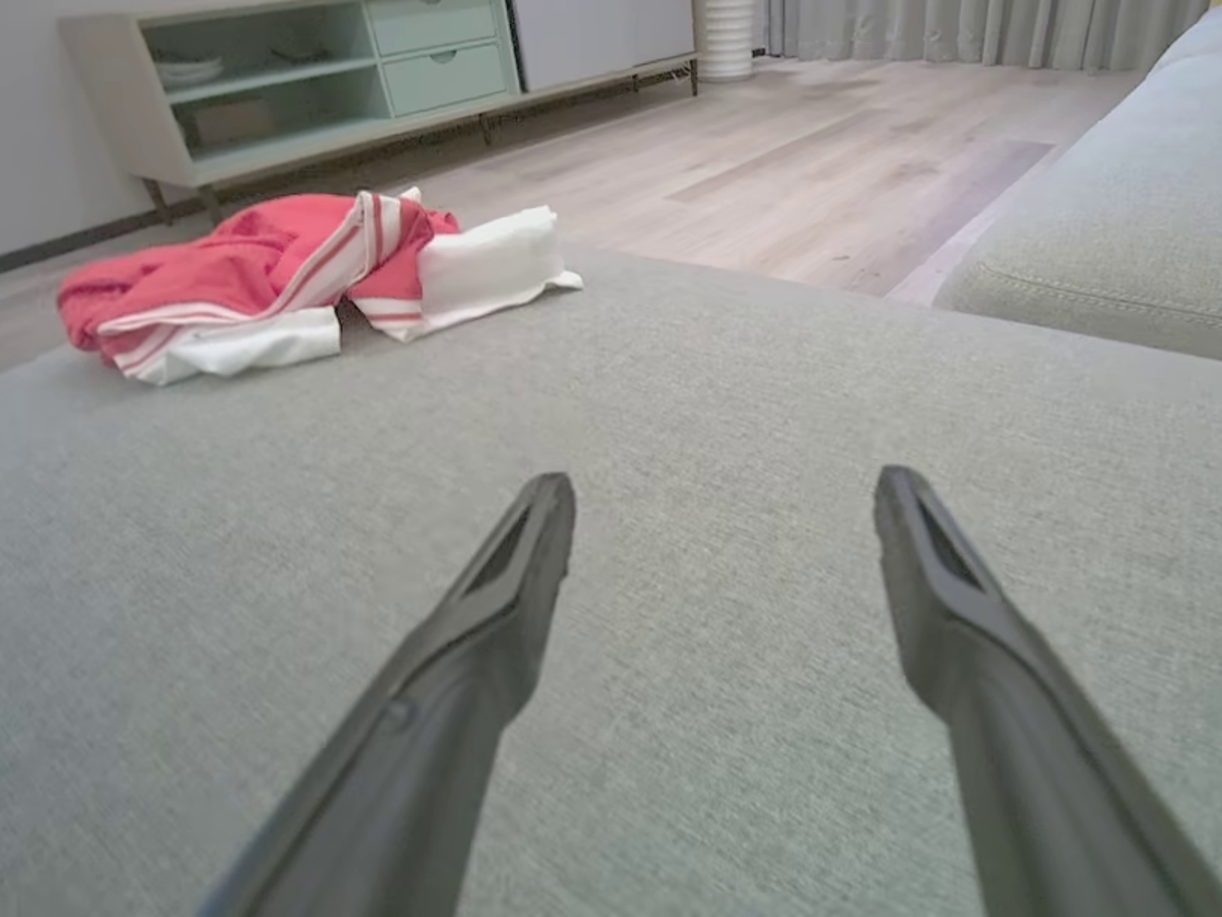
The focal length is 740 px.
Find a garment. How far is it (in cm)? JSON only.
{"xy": [211, 303], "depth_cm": 37.3}
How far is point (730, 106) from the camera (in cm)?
280.2
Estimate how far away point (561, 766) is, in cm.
18.1
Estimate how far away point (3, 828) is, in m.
0.187
